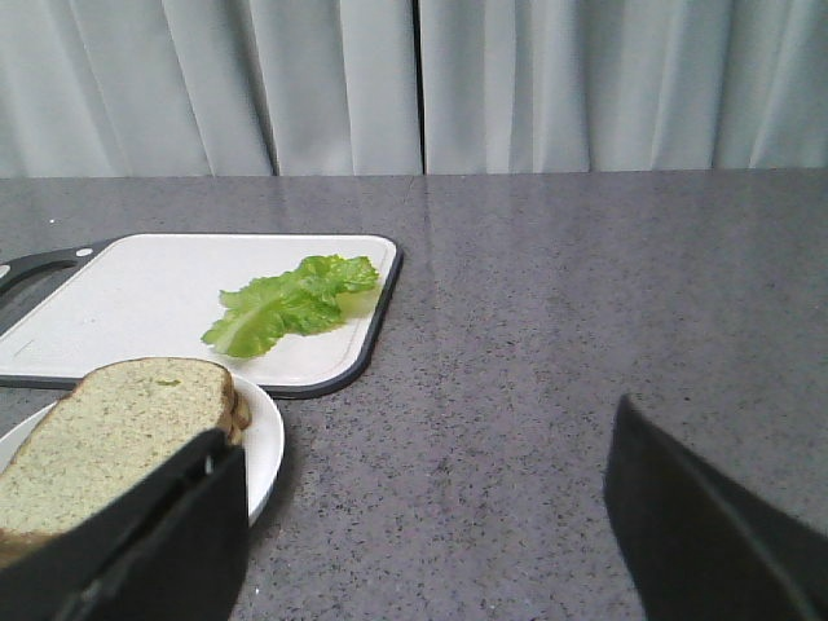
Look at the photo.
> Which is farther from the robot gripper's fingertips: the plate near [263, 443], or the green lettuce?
The green lettuce.
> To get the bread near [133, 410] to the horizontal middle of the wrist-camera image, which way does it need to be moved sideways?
Right.
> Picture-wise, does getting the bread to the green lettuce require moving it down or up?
Up.
